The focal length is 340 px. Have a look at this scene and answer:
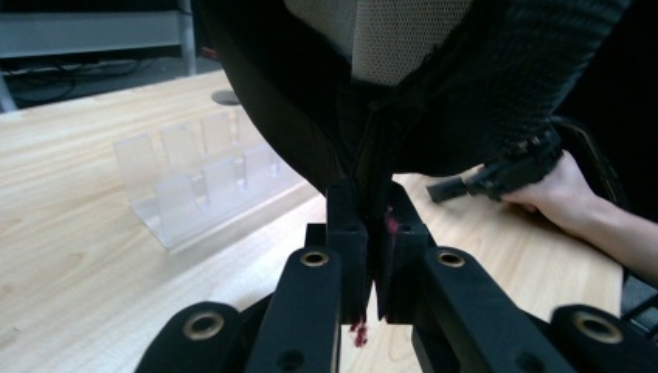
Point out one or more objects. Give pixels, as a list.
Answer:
- clear plastic slotted rack [193, 179]
- bag [433, 94]

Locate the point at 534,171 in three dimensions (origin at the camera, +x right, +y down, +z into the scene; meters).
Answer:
(0.263, -0.019, 0.429)

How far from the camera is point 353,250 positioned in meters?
0.083

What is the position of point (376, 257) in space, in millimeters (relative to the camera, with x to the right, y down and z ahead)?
(14, 20, 97)

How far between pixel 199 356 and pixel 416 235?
53 mm

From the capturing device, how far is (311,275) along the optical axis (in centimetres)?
6.9

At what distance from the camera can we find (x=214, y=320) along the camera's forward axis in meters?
0.060

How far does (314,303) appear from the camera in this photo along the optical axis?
0.202 feet

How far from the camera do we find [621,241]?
426 mm

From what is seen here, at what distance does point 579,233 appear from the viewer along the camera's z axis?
45.6cm

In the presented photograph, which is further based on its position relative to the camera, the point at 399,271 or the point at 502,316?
the point at 399,271

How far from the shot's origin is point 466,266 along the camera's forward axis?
0.240 feet

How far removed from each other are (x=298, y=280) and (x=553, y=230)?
1.780 ft

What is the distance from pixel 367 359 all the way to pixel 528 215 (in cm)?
35.2

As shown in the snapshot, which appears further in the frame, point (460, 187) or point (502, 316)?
point (460, 187)

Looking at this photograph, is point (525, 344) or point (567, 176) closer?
point (525, 344)

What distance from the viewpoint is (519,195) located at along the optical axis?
45.6 cm
